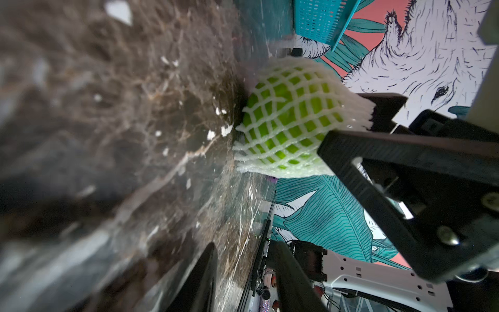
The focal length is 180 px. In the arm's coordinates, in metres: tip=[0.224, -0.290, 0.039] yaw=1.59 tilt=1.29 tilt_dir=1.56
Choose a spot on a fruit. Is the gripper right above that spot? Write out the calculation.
Fruit: at (291, 122)
Going straight down, the gripper lands at: (201, 238)
Gap right in the image ~ 0.046 m
Gap up in the image ~ 0.054 m
Image right, in the arm's axes = (cos(yaw), sin(yaw)) = (cos(1.59), sin(1.59)) = (-0.019, 1.000)
Image up, in the arm's axes = (-sin(yaw), cos(yaw)) = (-1.000, -0.019)
Move = gap right * image right + gap up * image up = 0.046 * (-0.019, 1.000) + 0.054 * (-1.000, -0.019) = (-0.055, 0.045) m
Goal = tip + move = (0.224, -0.290) + (-0.055, 0.045) = (0.169, -0.245) m
Length of the move = sqrt((-0.055)**2 + 0.045**2) = 0.071 m
Lined up (within 0.02 m)? 0.071 >= 0.02, so no
